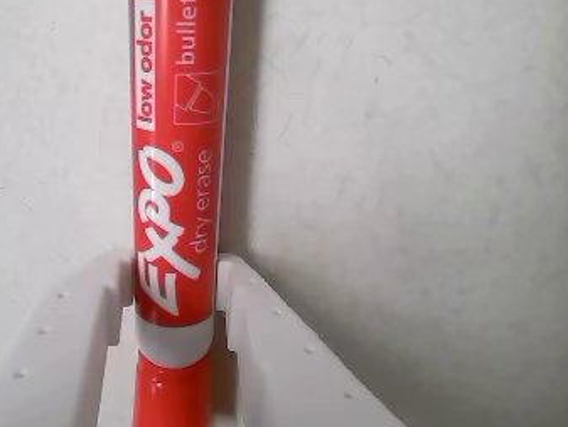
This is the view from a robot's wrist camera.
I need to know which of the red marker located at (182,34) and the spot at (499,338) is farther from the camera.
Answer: spot at (499,338)
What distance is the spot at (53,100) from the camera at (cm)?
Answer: 11.5
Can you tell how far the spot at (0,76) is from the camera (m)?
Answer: 0.114
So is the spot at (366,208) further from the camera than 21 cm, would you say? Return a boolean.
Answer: False
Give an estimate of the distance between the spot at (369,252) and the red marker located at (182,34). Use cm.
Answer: 5.5
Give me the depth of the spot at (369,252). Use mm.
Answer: 119
